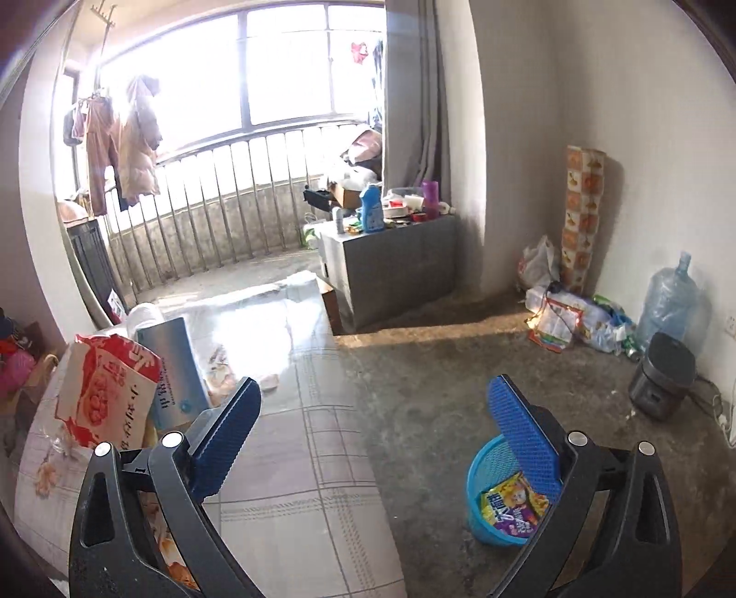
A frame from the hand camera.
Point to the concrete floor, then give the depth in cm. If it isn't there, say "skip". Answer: (437, 368), 97 cm
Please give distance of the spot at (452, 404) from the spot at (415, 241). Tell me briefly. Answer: Estimated: 69 cm.
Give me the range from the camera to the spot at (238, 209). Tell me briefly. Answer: Approximately 204 cm.
